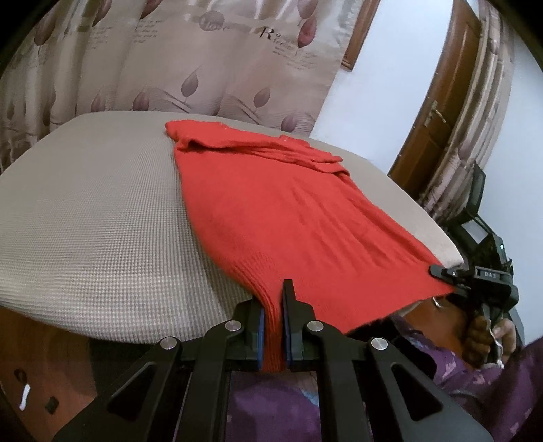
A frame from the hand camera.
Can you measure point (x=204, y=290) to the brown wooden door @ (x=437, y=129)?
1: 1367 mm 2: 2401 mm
1
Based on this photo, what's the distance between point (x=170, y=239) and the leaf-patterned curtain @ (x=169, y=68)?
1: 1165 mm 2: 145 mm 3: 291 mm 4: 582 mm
4
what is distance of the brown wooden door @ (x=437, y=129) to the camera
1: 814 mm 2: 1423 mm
1
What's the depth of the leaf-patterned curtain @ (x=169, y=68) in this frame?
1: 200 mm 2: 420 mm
2
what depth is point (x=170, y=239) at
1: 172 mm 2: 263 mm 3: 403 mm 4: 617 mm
1
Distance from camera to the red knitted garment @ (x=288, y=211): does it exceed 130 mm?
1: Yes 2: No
1
